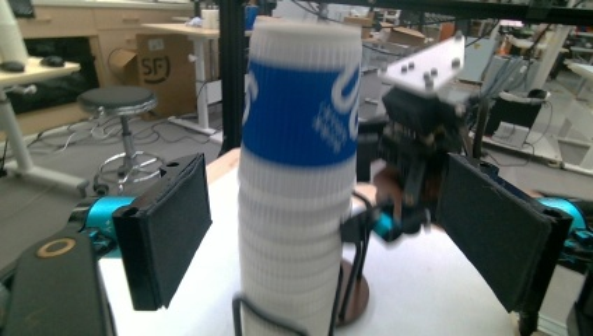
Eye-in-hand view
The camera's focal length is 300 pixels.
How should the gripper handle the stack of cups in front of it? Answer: It should close gently around the stack and keep it upright, so that the cups are neither crushed nor tipped over.
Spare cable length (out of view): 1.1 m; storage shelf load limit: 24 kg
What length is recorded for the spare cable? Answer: 1.1 m
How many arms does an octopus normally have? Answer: Eight arms
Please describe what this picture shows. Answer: A tall stack of white cups, the top one with a blue band, stands between two black gripper pads, with a robotic device behind it and a cluttered workspace containing a stool in the background.
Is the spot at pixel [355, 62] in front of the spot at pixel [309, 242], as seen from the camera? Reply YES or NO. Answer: YES
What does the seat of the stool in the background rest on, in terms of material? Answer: Apparently shiny metal
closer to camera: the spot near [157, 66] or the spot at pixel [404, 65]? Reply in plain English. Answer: I'd say the spot at pixel [404, 65].
